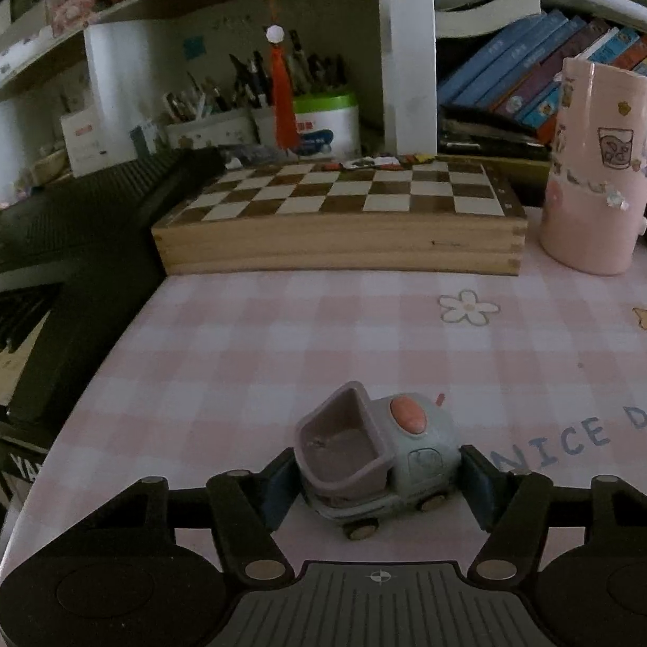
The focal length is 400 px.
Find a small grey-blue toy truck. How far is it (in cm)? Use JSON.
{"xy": [376, 460], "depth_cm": 11.7}
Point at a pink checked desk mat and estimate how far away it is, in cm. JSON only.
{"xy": [328, 333], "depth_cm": 23.0}
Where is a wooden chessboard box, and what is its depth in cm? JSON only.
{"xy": [339, 222], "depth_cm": 25.1}
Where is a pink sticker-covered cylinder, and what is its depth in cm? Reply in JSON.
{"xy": [600, 175], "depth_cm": 22.1}
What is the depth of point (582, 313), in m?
0.238
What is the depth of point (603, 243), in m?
0.252
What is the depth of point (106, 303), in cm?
24.1
